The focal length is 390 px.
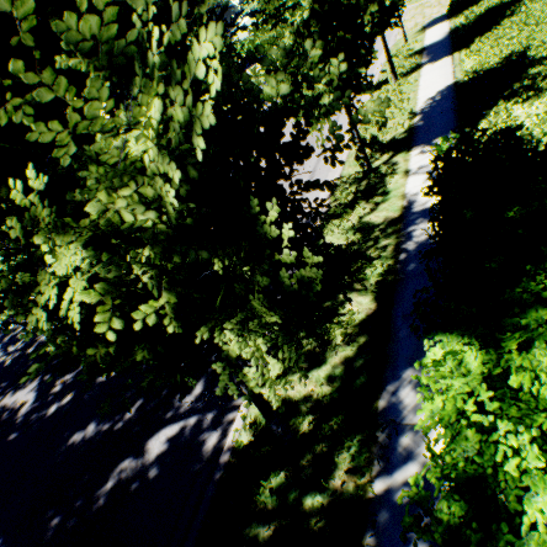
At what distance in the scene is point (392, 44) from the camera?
2222 centimetres

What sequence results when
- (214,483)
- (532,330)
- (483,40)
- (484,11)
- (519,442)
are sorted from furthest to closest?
(484,11)
(483,40)
(214,483)
(532,330)
(519,442)

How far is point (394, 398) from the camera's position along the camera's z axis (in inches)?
191

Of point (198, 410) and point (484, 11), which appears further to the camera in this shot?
point (484, 11)

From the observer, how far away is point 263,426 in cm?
536

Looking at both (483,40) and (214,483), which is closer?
(214,483)

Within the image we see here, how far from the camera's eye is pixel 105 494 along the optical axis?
19.4 ft

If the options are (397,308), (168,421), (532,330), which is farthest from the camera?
(168,421)

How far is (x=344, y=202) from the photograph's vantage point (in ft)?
31.4

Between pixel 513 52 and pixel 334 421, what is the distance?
43.1 feet

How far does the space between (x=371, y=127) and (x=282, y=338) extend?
1249 centimetres

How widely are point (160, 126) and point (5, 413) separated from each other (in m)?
10.0

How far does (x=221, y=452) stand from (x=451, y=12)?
25.5 meters

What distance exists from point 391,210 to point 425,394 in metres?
6.12

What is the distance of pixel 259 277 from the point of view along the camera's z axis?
226 centimetres

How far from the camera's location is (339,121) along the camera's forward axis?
1555 cm

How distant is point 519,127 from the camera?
5411 mm

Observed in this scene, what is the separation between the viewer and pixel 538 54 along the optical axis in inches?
429

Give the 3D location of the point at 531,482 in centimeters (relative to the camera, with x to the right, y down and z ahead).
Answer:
(143, 115, 217)

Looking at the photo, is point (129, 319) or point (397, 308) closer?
point (129, 319)

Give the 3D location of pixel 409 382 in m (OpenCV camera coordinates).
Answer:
(1.71, 1.37, 4.94)

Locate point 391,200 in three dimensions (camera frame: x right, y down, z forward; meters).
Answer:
(2.60, -1.62, 8.66)

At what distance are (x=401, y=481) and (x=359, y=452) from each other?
54cm
